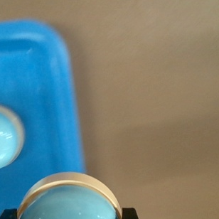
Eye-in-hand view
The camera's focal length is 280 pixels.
Camera distance of the spot at (208, 217)?
Options: 2.7 in | 1.3 in | 5.8 in | 12.7 in
Answer:
12.7 in
For this image, determine the depth of the spot at (173, 94).
Options: 5.6 in | 11.4 in | 23.1 in | 2.8 in
Answer:
11.4 in
Not the pixel distance, the real one: how far is the spot at (8, 165) from the spot at (124, 20)?
Options: 7.4 in | 3.7 in | 14.7 in
Answer:
7.4 in
how far between the spot at (167, 71) and the spot at (61, 29)
Options: 4.4 in | 2.6 in | 1.6 in
Answer:
4.4 in
i need the depth for the spot at (61, 29)
Options: 6.1 in | 10.3 in
Answer:
10.3 in
Is the spot at (8, 165) more than 6.4 in from where the picture was taken?
Options: Yes | No
Answer:
Yes
From where this photo was taken, how far away is the spot at (124, 20)?
Options: 20.9 in | 10.6 in
Answer:
10.6 in
